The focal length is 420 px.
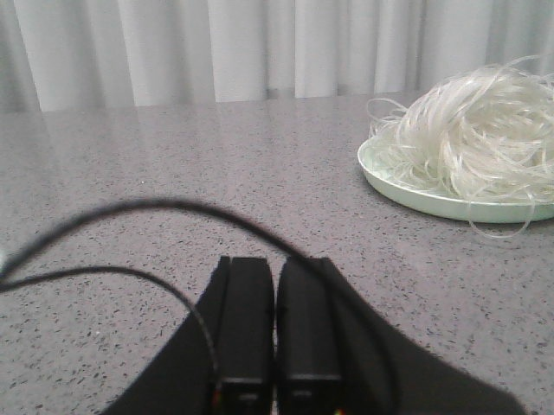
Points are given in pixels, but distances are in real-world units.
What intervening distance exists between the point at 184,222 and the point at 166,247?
3.6cm

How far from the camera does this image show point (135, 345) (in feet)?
0.696

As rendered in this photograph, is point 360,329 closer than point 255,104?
Yes

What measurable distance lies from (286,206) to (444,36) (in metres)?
0.491

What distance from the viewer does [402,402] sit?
0.061 m

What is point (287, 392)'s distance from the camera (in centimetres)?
7.7

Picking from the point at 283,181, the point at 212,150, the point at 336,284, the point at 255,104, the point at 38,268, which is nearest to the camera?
the point at 336,284

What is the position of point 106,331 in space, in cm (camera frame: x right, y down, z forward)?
(-8.9, 7.4, 22.2)

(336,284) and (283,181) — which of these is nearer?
(336,284)

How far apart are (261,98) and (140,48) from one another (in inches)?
8.02

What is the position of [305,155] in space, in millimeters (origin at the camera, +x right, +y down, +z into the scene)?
(29, -35, 446)

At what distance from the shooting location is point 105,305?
241 mm

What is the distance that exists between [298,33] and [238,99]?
0.140 meters

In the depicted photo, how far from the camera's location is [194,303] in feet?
0.787

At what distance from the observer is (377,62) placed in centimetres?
68.2

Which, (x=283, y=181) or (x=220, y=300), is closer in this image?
(x=220, y=300)

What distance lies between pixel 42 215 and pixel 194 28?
444 millimetres

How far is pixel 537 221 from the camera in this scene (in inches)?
11.79

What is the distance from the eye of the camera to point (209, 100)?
2.388ft

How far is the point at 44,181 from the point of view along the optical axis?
41.8 centimetres

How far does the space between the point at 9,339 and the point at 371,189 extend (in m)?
0.271

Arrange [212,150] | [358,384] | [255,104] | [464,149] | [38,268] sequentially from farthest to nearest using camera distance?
[255,104] > [212,150] > [464,149] > [38,268] > [358,384]

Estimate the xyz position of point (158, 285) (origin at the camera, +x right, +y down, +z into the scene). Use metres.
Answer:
(-0.069, 0.056, 0.246)
